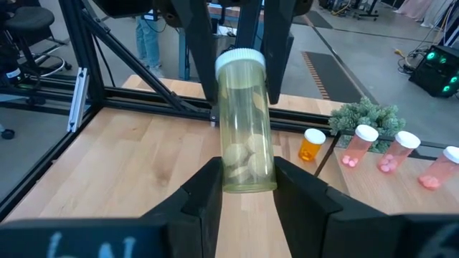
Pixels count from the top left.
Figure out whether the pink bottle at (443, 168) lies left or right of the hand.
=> right
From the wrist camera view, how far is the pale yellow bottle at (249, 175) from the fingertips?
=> 1.8 cm
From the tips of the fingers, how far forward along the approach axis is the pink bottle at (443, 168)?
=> 16.8 cm
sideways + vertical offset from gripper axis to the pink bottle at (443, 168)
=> 27.0 cm right, then 10.0 cm down
